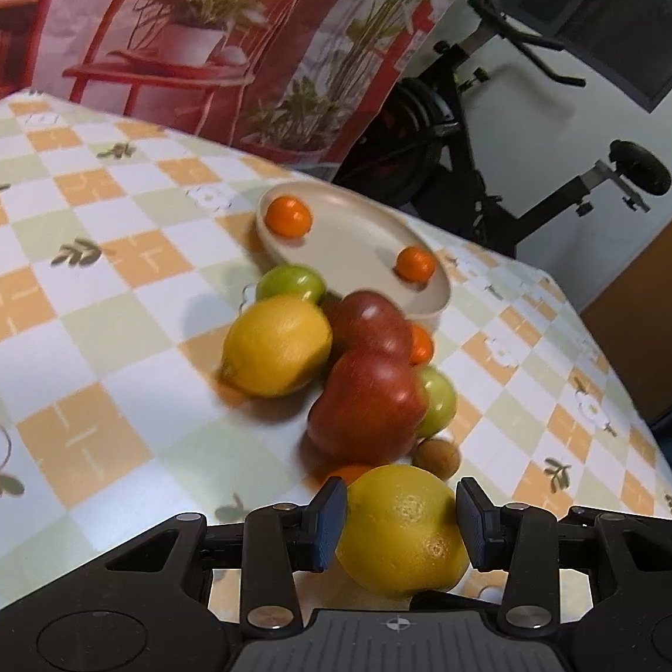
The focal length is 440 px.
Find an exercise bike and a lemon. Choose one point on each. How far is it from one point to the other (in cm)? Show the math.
Exercise bike: at (393, 166), depth ≈ 131.9 cm
Lemon: at (276, 346), depth ≈ 22.1 cm
Offset across the image ≈ 69.9 cm
Depth offset = 131.9 - 22.1 = 109.8 cm
Straight-line distance = sqrt(offset across the image^2 + depth offset^2) = sqrt(69.9^2 + 109.8^2) = 130.2 cm
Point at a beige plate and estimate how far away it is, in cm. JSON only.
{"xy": [354, 241], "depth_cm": 41.5}
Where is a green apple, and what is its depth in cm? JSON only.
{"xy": [285, 280], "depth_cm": 26.9}
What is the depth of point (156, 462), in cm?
19.1
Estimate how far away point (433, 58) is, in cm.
114.2
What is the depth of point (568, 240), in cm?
141.2
